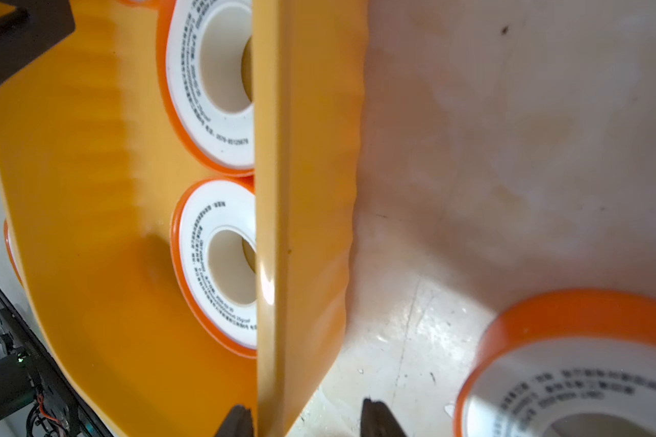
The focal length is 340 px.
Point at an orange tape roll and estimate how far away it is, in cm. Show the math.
Pixel: (211, 243)
Endpoints: (212, 179), (214, 338)
Size in the image = √((214 - 212)² + (338 - 179)²) = 159 px
Actual size ≈ 7.4 cm
Distance from the camera = focal length · actual size / size in the image = 340 · 7.4 / 159 = 15.8 cm
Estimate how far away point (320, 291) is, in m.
0.105
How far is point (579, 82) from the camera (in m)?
0.086
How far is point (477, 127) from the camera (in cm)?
10.1
